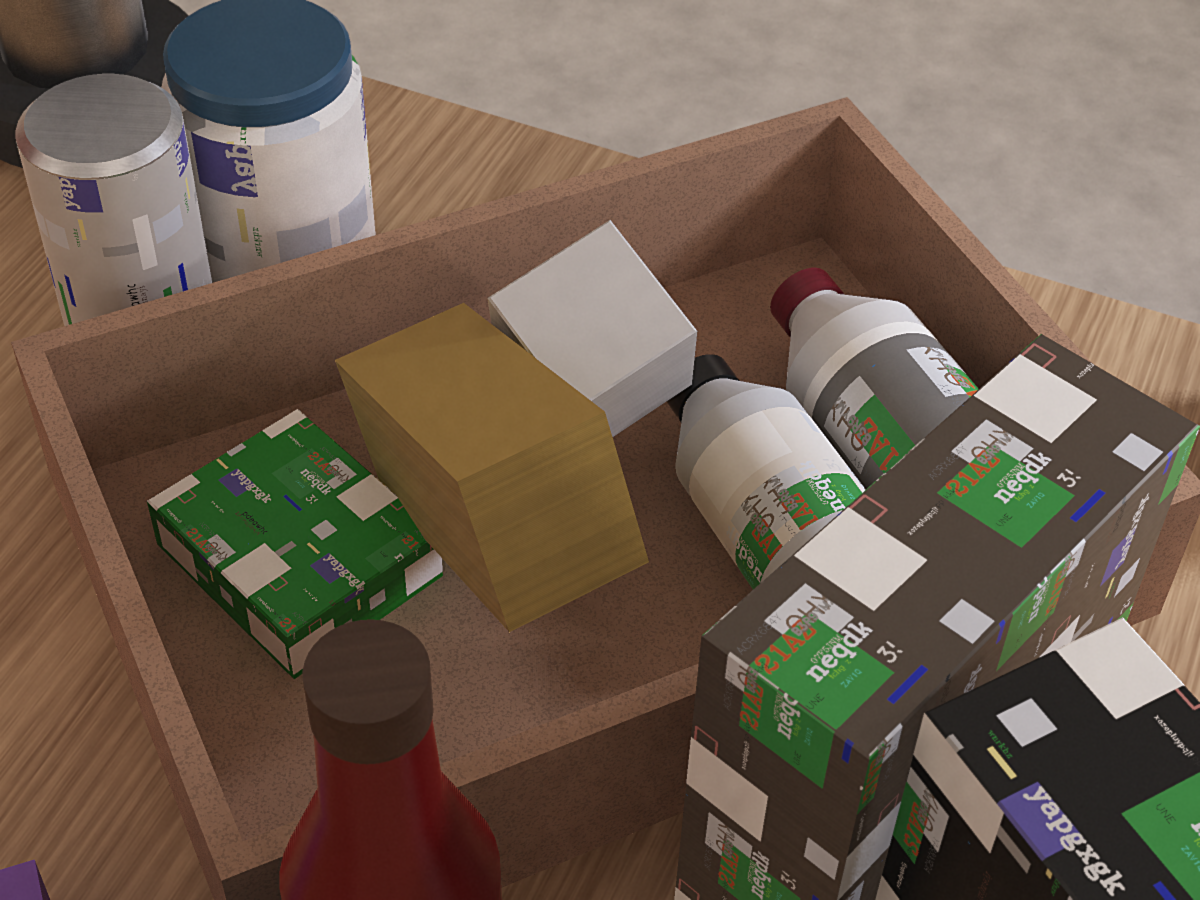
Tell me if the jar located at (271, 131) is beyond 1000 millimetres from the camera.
no
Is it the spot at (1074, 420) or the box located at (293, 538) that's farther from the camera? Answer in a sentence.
As for the spot at (1074, 420) and the box located at (293, 538), the farther away is the box located at (293, 538).
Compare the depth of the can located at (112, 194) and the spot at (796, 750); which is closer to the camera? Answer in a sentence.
In the depth comparison of the can located at (112, 194) and the spot at (796, 750), the closer one is the spot at (796, 750).
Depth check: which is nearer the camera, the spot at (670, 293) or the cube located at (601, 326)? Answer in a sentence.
From the camera's viewpoint, the closer of the spot at (670, 293) and the cube located at (601, 326) is the cube located at (601, 326).
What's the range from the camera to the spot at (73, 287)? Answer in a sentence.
The distance from the camera to the spot at (73, 287) is 785 millimetres.
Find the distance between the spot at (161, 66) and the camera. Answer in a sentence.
The range from the camera to the spot at (161, 66) is 922 millimetres.
